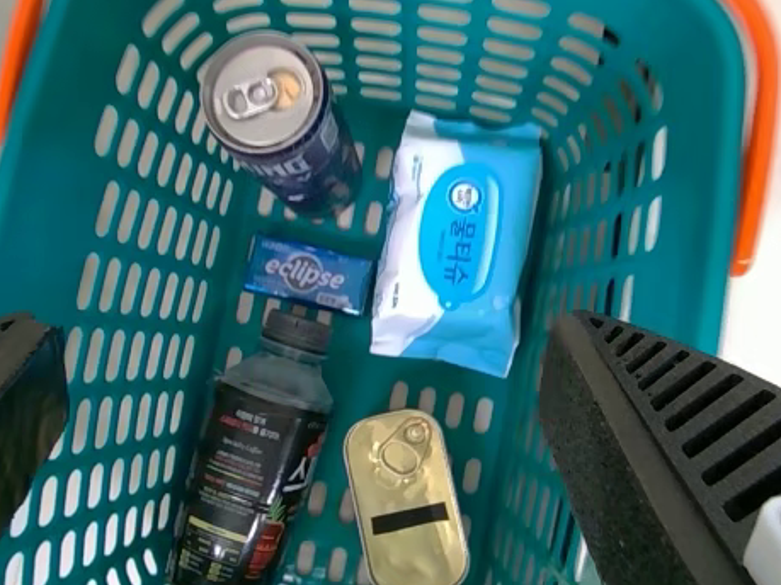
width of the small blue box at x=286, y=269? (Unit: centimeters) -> 3.5
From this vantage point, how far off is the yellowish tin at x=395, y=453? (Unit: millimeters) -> 369
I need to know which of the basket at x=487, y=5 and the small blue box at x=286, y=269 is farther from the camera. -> small blue box
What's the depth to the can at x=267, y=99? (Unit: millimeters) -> 285
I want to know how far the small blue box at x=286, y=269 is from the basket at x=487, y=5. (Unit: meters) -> 0.191
